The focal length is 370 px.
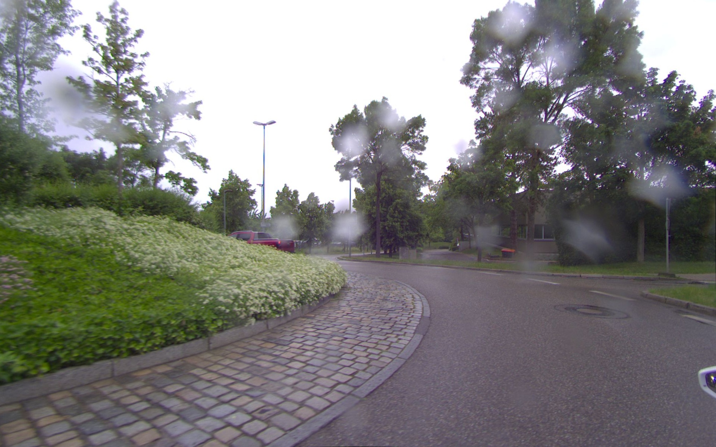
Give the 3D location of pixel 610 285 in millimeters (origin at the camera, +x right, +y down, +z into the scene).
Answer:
(7028, 1596, 10321)

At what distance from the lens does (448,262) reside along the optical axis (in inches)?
718

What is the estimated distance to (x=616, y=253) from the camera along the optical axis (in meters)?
22.7

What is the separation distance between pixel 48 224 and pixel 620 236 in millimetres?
27014

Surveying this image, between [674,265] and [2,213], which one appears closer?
[2,213]

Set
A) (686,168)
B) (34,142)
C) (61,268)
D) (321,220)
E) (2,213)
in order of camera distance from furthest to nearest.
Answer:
1. (321,220)
2. (686,168)
3. (34,142)
4. (2,213)
5. (61,268)

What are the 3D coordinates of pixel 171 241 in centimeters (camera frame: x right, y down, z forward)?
(-326, 26, 632)

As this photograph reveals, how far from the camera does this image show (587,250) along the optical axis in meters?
23.1

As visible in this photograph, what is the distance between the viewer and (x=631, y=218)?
78.3 ft

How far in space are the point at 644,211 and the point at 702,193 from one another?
11.1 ft

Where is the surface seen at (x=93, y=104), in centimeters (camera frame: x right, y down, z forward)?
(-562, -247, 772)

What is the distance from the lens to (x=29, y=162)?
23.6 ft

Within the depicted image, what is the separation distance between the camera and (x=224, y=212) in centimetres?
3583

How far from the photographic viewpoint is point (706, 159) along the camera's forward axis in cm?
1737

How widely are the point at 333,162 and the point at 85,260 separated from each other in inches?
798

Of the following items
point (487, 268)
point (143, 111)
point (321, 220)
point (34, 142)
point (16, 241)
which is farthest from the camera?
point (321, 220)

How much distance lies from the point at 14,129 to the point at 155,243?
13.3ft

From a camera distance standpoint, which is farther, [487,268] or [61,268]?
[487,268]

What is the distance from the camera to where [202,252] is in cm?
683

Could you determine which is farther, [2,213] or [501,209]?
[501,209]

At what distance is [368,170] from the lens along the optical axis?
76.5 ft

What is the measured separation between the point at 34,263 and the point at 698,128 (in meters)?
25.5

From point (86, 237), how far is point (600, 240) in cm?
2629
